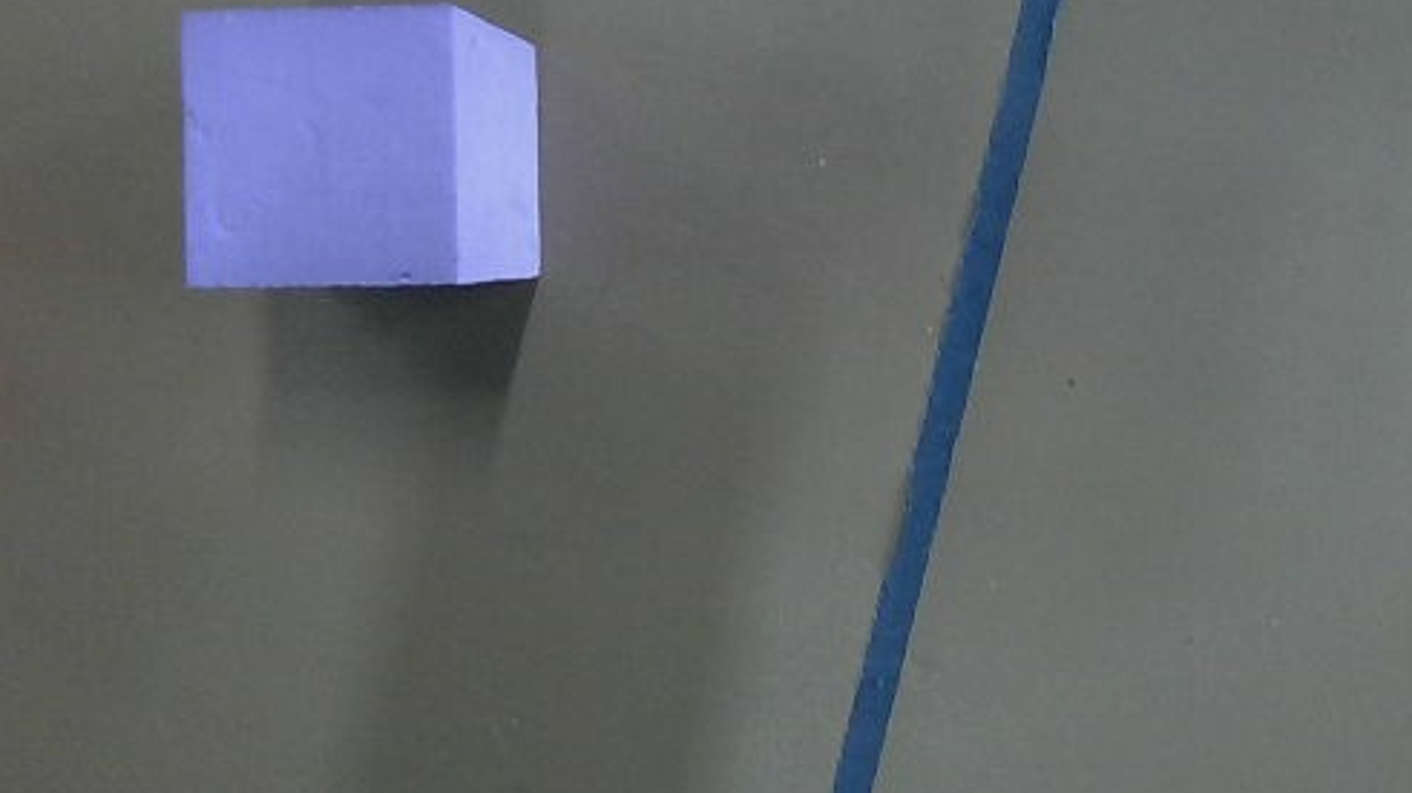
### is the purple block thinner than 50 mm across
no

